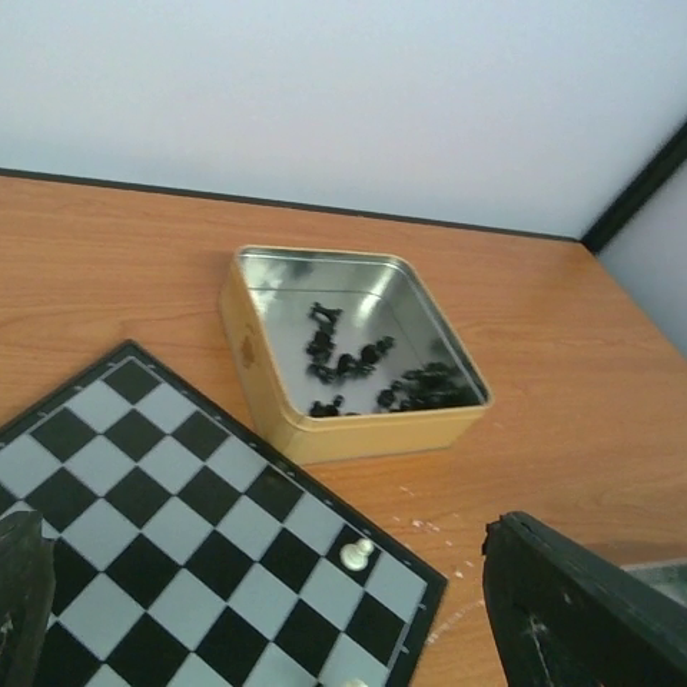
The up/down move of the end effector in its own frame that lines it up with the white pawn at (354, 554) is 0.197 m down.
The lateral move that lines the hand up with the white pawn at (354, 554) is 0.055 m to the right.
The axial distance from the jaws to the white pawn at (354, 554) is 0.194 m.
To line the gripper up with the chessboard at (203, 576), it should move 0.036 m to the left and 0.183 m down.
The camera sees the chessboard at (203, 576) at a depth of 0.321 m.
